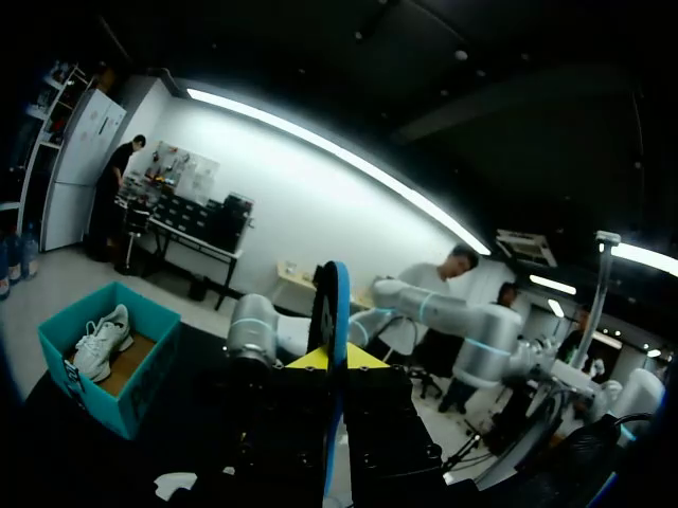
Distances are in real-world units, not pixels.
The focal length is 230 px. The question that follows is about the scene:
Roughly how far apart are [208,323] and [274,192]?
189.0cm

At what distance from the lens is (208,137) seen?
2.435m

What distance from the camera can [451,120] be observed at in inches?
66.83

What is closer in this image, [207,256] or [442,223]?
[207,256]

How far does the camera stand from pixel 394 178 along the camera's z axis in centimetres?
292.3

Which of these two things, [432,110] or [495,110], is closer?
[495,110]

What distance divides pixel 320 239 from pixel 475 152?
2.561 meters

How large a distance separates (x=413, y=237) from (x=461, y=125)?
2.062 m

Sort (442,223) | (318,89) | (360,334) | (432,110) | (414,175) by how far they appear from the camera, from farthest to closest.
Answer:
(442,223) → (414,175) → (318,89) → (432,110) → (360,334)

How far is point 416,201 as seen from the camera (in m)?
3.308

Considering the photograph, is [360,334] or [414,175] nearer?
[360,334]

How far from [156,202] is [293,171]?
2.019 m

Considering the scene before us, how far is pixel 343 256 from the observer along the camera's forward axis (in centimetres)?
334.1

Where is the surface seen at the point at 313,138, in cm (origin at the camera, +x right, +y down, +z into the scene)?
(-33.5, -153.5, 251.9)

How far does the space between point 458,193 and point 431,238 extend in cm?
98.2

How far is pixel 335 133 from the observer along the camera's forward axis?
8.723 feet

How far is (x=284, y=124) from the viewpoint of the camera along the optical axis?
2.360 m

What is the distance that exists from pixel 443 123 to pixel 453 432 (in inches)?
131.01

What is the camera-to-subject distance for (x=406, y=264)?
3.711m

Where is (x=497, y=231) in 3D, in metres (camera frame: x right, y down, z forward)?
(2.599, -0.468, 3.008)

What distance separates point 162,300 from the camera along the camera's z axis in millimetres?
1895

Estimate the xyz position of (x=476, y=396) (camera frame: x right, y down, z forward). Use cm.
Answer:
(225.7, 226.3, 267.5)

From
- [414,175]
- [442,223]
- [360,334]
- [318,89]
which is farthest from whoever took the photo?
[442,223]
